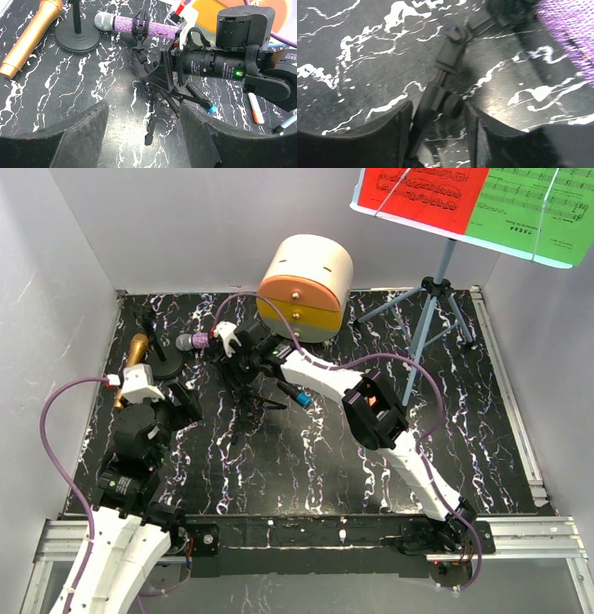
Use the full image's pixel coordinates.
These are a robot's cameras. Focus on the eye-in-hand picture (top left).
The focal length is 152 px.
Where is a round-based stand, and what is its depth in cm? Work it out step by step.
Location: (77, 34)
Endpoints: (63, 20), (99, 39)
Span in pixels = √((99 − 63)² + (39 − 20)²) = 41 px
True span ≈ 10.2 cm
Distance = focal length × true span / span in pixels = 152 × 10.2 / 41 = 37.8 cm
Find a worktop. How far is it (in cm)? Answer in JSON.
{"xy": [70, 87], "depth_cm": 34.3}
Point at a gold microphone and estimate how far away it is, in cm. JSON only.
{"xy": [31, 33], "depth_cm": 33.3}
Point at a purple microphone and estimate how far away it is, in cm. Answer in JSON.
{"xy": [124, 24], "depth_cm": 39.6}
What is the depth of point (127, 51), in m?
0.433
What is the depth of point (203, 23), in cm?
42.1
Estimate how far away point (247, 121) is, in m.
0.467
